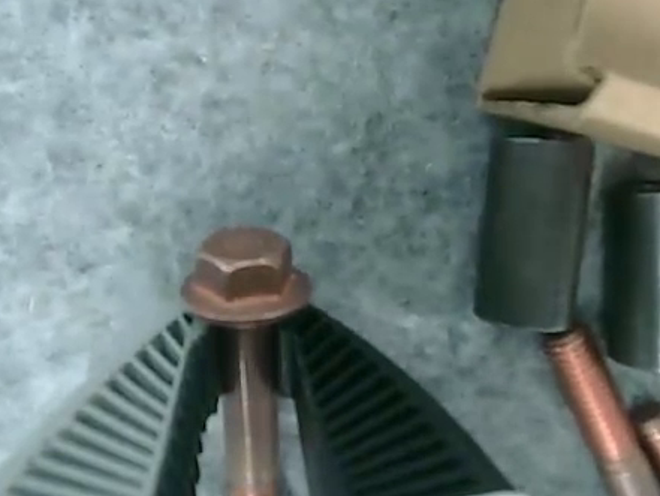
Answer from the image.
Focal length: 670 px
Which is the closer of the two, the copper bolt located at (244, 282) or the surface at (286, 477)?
copper bolt located at (244, 282)
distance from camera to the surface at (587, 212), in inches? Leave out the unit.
5.2
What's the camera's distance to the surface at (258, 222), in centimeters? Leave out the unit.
13.5
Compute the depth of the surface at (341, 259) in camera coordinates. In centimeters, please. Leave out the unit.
13.7
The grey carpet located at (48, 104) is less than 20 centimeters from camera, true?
yes
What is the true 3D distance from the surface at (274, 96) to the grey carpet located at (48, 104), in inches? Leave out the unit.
1.7
